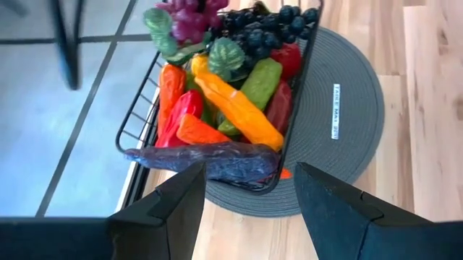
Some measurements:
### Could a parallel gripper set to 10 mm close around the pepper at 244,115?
no

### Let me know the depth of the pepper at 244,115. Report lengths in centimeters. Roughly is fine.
26 cm

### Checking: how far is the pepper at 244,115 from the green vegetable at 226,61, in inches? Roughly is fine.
3 in

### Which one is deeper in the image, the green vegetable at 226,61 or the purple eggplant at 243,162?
the green vegetable

